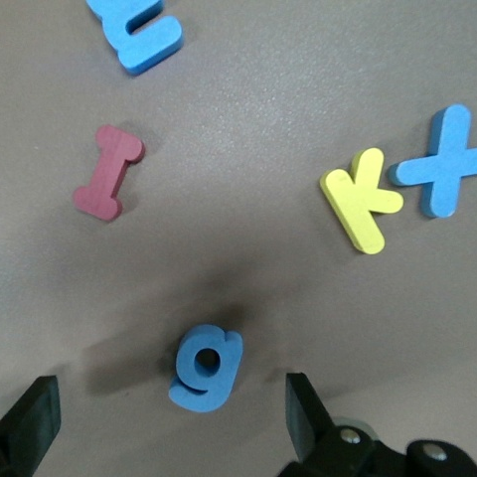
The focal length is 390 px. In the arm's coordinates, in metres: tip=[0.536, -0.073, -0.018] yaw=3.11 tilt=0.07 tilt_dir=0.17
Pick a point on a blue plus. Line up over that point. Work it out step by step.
Blue plus: pixel (449, 161)
Spot straight below the gripper: (173, 380)
Offset right in the picture: about 0.098 m
Offset up in the picture: about 0.088 m
Picture right, in the arm's axes = (cos(yaw), sin(yaw)) = (cos(3.11), sin(3.11)) = (-1.000, 0.032)
Picture up, in the arm's axes = (-sin(yaw), cos(yaw)) = (-0.032, -1.000)
Move = offset right * picture right + offset up * picture up = 0.098 * (-1.000, 0.032) + 0.088 * (-0.032, -1.000) = (-0.101, -0.085) m
Target = tip + move = (0.536, -0.073) + (-0.101, -0.085) = (0.435, -0.158) m
Distance to move = sqrt((-0.101)^2 + (-0.085)^2) = 0.132 m
Lined up before the move (within 0.02 m)? 0.132 >= 0.02, so no
